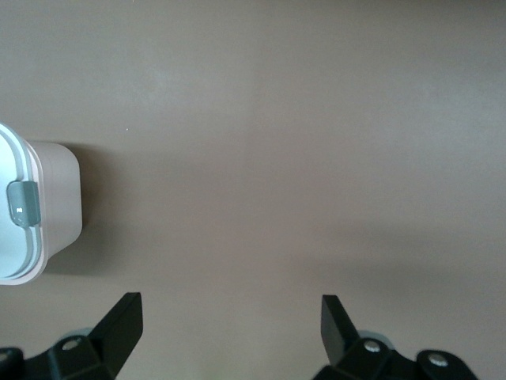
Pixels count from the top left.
Tell me the along-axis distance from the gripper's tips to the lid. Round it. Answer: About 24 cm.
The lid: left or right of the hand? Answer: Left.
wrist cam: the lid above or below the jaws' center line, how far
Round it. Answer: 1 cm up.
